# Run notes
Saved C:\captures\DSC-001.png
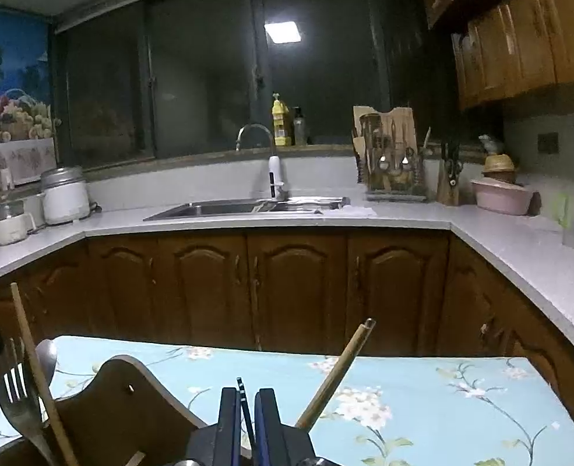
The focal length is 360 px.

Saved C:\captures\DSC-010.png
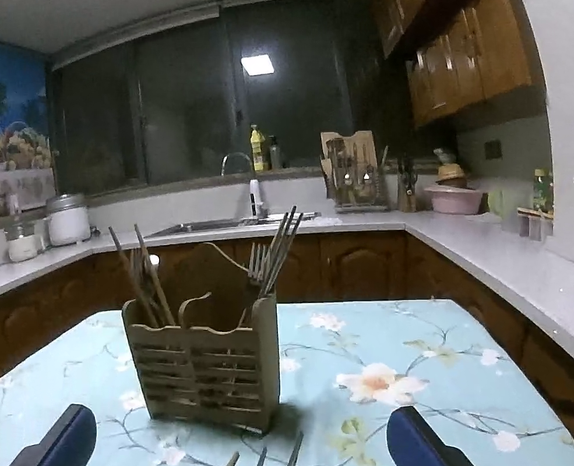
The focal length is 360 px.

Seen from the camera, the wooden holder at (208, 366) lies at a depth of 0.32 metres.
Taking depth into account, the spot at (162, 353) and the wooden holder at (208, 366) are 0.05 metres apart.
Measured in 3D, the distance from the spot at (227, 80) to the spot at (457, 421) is 2.20 metres.
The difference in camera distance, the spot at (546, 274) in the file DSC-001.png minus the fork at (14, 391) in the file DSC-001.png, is 0.48 metres.
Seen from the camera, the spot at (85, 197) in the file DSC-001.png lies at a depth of 1.70 metres.
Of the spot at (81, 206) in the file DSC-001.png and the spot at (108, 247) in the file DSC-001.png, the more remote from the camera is the spot at (81, 206) in the file DSC-001.png.
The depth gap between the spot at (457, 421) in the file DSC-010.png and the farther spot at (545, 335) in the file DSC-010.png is 0.14 metres.
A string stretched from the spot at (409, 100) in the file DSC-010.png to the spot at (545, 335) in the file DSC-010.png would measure 1.86 metres.
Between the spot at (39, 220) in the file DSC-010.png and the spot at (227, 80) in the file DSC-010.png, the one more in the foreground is the spot at (39, 220) in the file DSC-010.png.
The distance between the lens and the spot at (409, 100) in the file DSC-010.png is 2.00 metres.
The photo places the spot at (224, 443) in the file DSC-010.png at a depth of 0.30 metres.
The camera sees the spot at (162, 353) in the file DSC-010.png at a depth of 0.33 metres.
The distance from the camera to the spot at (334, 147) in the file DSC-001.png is 1.68 metres.
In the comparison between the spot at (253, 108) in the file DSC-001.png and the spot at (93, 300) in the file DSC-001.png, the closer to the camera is the spot at (93, 300) in the file DSC-001.png.
